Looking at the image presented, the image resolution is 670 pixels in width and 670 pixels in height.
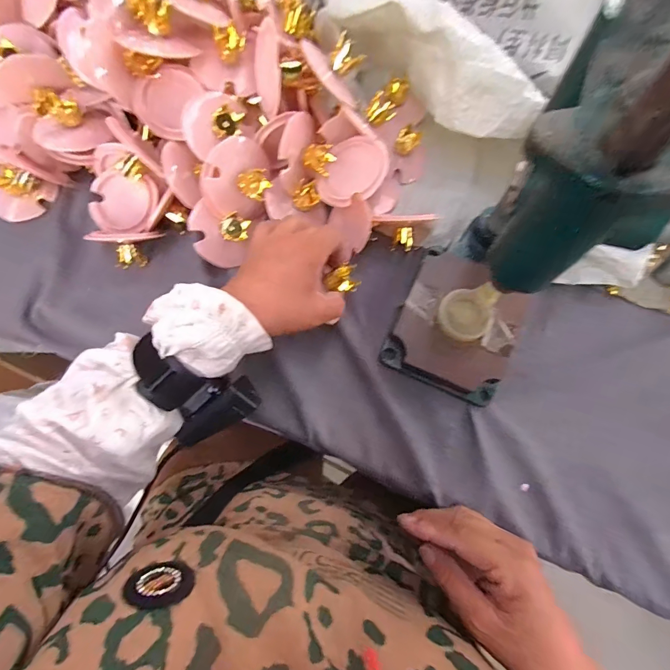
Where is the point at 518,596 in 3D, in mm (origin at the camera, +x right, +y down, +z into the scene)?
(120, 172, 234)

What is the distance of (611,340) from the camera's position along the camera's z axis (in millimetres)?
378

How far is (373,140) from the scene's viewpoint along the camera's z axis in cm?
35.4

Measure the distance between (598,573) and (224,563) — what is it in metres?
0.320

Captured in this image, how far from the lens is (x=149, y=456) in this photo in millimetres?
279

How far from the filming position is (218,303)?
0.847 ft

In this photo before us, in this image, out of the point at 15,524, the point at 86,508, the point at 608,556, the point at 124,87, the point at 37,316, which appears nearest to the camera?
the point at 15,524

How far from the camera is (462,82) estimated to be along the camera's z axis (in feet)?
1.167

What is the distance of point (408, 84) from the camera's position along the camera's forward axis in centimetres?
43.2

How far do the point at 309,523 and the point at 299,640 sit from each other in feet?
0.463

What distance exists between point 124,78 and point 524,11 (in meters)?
0.451

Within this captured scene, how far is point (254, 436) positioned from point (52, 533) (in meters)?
0.253

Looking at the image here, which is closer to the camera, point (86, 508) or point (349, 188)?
point (86, 508)

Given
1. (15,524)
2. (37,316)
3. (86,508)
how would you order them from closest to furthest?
(15,524)
(86,508)
(37,316)

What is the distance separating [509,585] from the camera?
23.6 centimetres

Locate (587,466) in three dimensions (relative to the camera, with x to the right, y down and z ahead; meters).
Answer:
(0.246, 0.128, 0.346)

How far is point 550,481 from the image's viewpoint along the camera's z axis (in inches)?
13.21

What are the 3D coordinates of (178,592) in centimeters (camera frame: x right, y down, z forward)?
(-8.8, 14.5, 20.0)

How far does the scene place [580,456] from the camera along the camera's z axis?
1.141ft

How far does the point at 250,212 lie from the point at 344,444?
0.258m

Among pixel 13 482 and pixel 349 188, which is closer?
pixel 13 482

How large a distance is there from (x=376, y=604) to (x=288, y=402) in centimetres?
17.8

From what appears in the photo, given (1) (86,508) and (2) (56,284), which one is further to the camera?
(2) (56,284)
